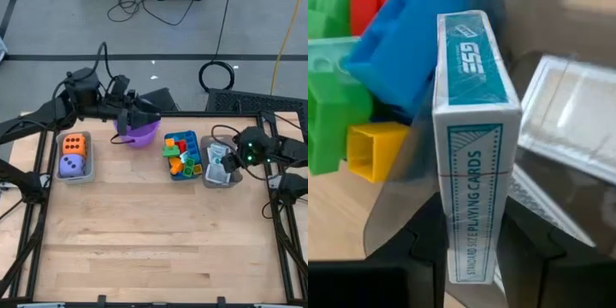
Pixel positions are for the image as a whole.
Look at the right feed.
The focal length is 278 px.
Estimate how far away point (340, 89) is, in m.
0.17
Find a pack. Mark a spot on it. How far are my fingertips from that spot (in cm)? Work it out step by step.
Where the fingertips would meet: pixel (468, 203), depth ≈ 10.9 cm
Pack: pixel (471, 224), depth ≈ 8.2 cm
Ahead = object depth − fingertip depth = 8.2 − 10.9 = -2.7 cm
Right of the fingertips ≈ -0.1 cm
Down from the fingertips ≈ 0.2 cm
Total distance = √(ahead² + right² + down²) = √((-2.7)² + (-0.1)² + 0.2²) = 2.7 cm
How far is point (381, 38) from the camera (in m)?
0.17
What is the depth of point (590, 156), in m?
0.17
